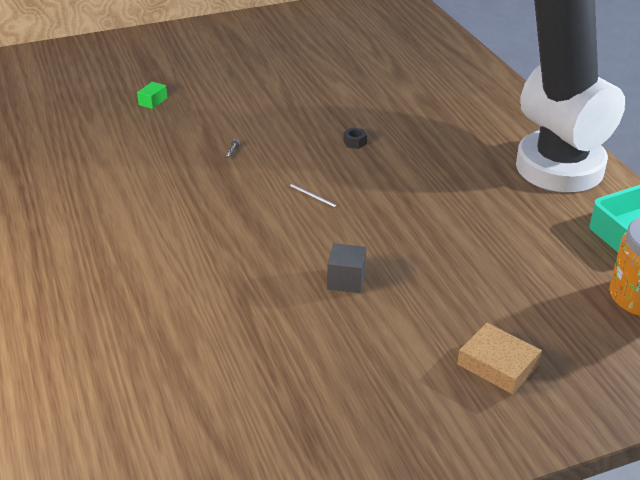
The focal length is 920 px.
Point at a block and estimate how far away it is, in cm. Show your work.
Pixel: (346, 268)
Opposite edges: (343, 290), (348, 245)
Size in the image = √((348 - 343)² + (290 - 245)²) = 45 px
Actual size ≈ 5.6 cm
Distance from the camera = focal length · actual size / size in the image = 920 · 5.6 / 45 = 114.5 cm
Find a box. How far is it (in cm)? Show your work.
Pixel: (499, 357)
Opposite edges: (469, 341), (529, 373)
Size in the image = √((529 - 469)² + (373 - 341)²) = 68 px
Actual size ≈ 7.5 cm
Distance from the camera = focal length · actual size / size in the image = 920 · 7.5 / 68 = 101.5 cm
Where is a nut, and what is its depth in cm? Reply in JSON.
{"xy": [355, 138], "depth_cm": 138.7}
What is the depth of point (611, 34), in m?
3.871
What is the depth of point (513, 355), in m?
1.013
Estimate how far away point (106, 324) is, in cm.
108.9
